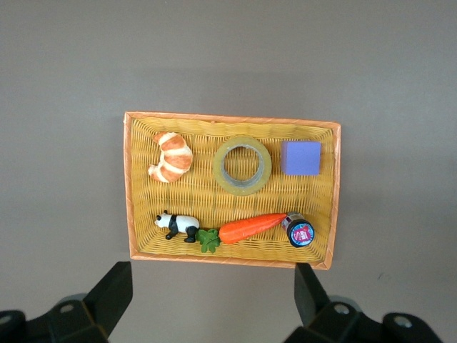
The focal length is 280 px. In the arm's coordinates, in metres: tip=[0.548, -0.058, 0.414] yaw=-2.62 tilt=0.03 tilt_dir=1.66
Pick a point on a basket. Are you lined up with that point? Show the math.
Basket: at (196, 196)
Where the gripper would land: (227, 185)
Error right in the image ≈ -0.069 m
Error up in the image ≈ -0.030 m
Image right, in the arm's axes = (cos(yaw), sin(yaw)) = (cos(-2.62), sin(-2.62)) = (-0.867, -0.498)
Image up, in the arm's axes = (-sin(yaw), cos(yaw)) = (0.498, -0.867)
Move = error right × image right + error up × image up = -0.069 × (-0.867, -0.498) + (-0.030) × (0.498, -0.867) = (0.045, 0.060) m
Goal = tip + move = (0.548, -0.058) + (0.045, 0.060) = (0.593, 0.002) m
Length of the move = √(0.045² + 0.060²) = 0.075 m
Lined up (within 0.02 m)? 0.075 ≥ 0.02, so no
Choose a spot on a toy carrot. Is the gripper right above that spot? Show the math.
Toy carrot: at (233, 231)
Where the gripper would land: (227, 185)
Error right in the image ≈ 0.010 m
Error up in the image ≈ -0.098 m
Image right, in the arm's axes = (cos(yaw), sin(yaw)) = (cos(-2.62), sin(-2.62)) = (-0.867, -0.498)
Image up, in the arm's axes = (-sin(yaw), cos(yaw)) = (0.498, -0.867)
Move = error right × image right + error up × image up = 0.010 × (-0.867, -0.498) + (-0.098) × (0.498, -0.867) = (-0.057, 0.080) m
Goal = tip + move = (0.548, -0.058) + (-0.057, 0.080) = (0.491, 0.022) m
Length of the move = √((-0.057)² + 0.080²) = 0.098 m
Lined up (within 0.02 m)? 0.098 ≥ 0.02, so no
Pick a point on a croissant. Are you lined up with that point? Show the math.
Croissant: at (176, 156)
Where the gripper would land: (227, 185)
Error right in the image ≈ -0.094 m
Error up in the image ≈ 0.057 m
Image right, in the arm's axes = (cos(yaw), sin(yaw)) = (cos(-2.62), sin(-2.62)) = (-0.867, -0.498)
Image up, in the arm's axes = (-sin(yaw), cos(yaw)) = (0.498, -0.867)
Move = error right × image right + error up × image up = -0.094 × (-0.867, -0.498) + 0.057 × (0.498, -0.867) = (0.110, -0.003) m
Goal = tip + move = (0.548, -0.058) + (0.110, -0.003) = (0.658, -0.061) m
Length of the move = √(0.110² + (-0.003)²) = 0.110 m
Lined up (within 0.02 m)? 0.110 ≥ 0.02, so no
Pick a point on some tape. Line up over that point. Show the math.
Tape: at (238, 187)
Where the gripper would land: (227, 185)
Error right in the image ≈ 0.021 m
Error up in the image ≈ -0.004 m
Image right, in the arm's axes = (cos(yaw), sin(yaw)) = (cos(-2.62), sin(-2.62)) = (-0.867, -0.498)
Image up, in the arm's axes = (-sin(yaw), cos(yaw)) = (0.498, -0.867)
Move = error right × image right + error up × image up = 0.021 × (-0.867, -0.498) + (-0.004) × (0.498, -0.867) = (-0.020, -0.007) m
Goal = tip + move = (0.548, -0.058) + (-0.020, -0.007) = (0.528, -0.065) m
Length of the move = √((-0.020)² + (-0.007)²) = 0.021 m
Lined up already (within 0.02 m)? 0.021 ≥ 0.02, so no
